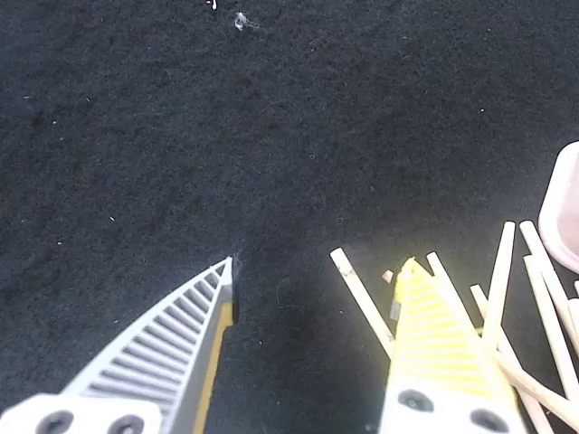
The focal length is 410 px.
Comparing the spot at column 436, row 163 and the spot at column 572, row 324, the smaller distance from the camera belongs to the spot at column 572, row 324.
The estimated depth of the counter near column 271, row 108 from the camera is 203 mm.
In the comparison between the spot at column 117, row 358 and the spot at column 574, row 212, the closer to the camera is the spot at column 117, row 358.
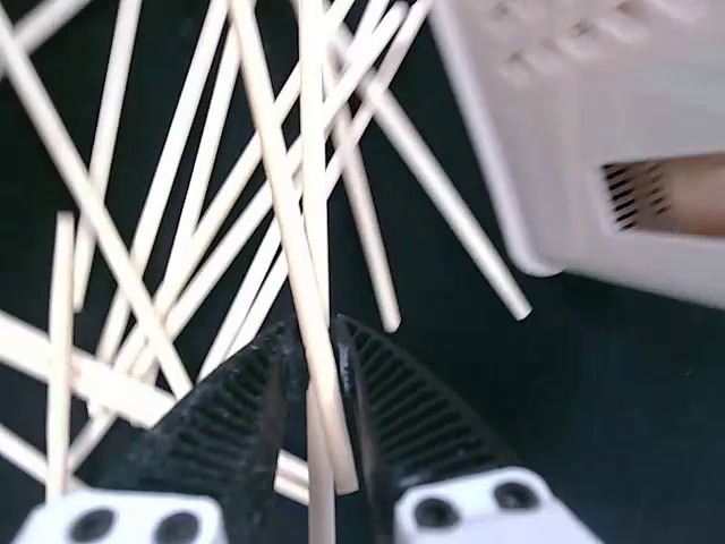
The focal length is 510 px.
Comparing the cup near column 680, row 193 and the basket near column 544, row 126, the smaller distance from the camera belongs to the cup.
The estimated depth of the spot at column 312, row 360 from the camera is 126 mm.
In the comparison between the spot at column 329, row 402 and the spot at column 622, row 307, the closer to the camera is the spot at column 329, row 402.
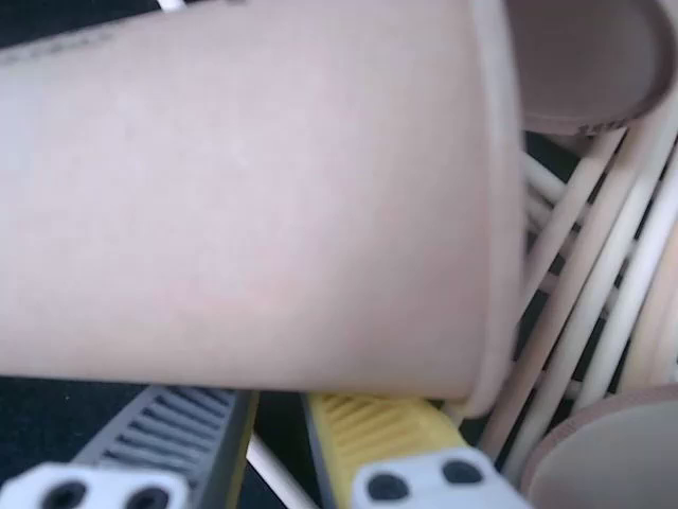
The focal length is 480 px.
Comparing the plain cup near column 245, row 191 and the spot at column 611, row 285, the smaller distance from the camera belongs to the plain cup near column 245, row 191.
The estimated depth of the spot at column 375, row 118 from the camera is 64 mm.
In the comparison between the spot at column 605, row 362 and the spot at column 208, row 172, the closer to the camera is the spot at column 208, row 172.
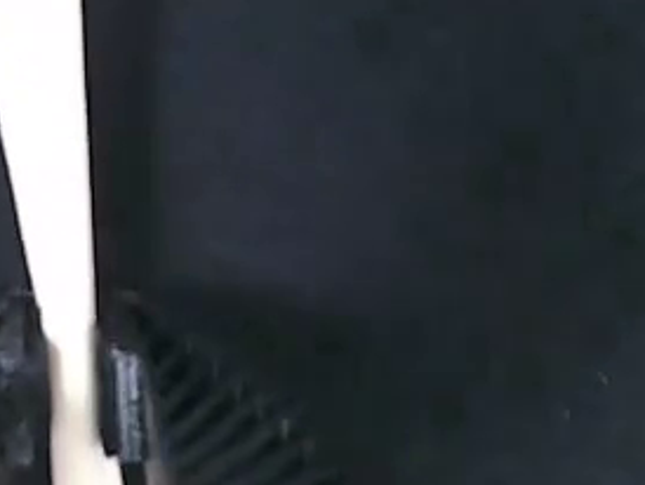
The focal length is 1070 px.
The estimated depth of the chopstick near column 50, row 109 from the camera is 120 mm.
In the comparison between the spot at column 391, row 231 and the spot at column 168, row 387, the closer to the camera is the spot at column 168, row 387.
